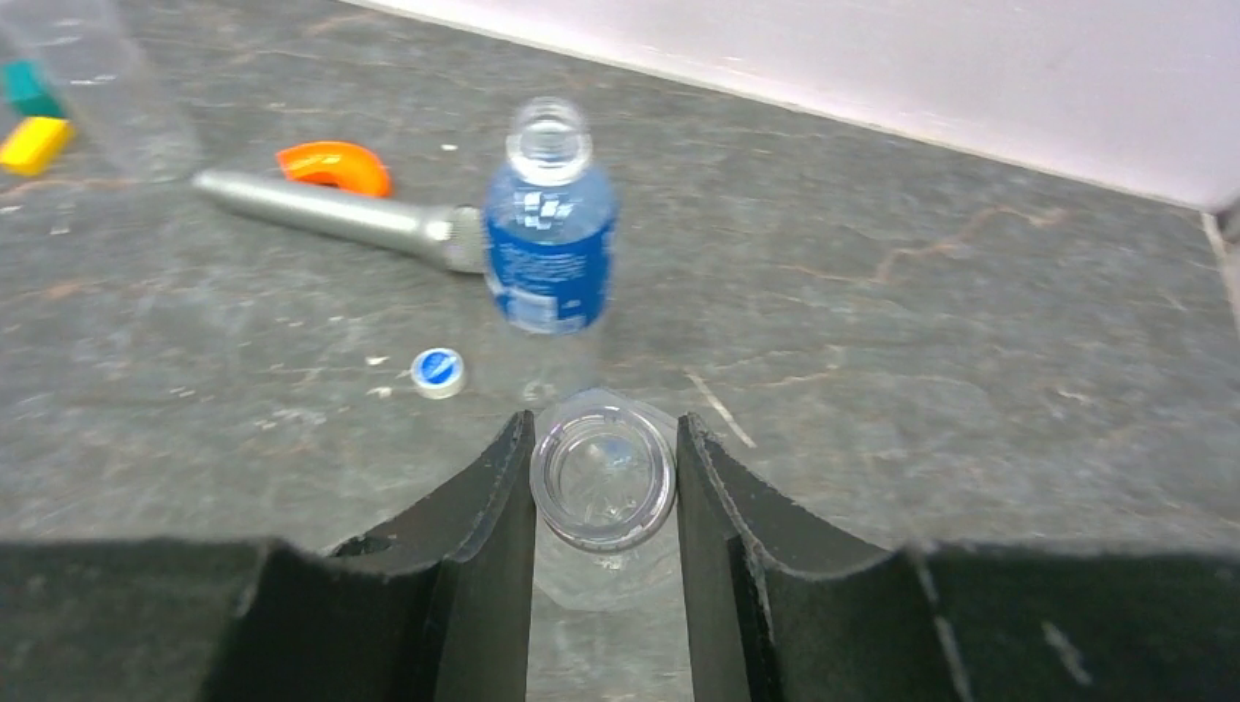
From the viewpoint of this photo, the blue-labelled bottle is 263 mm away.
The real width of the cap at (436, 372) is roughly 34 mm.
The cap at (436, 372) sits 403 mm from the camera.
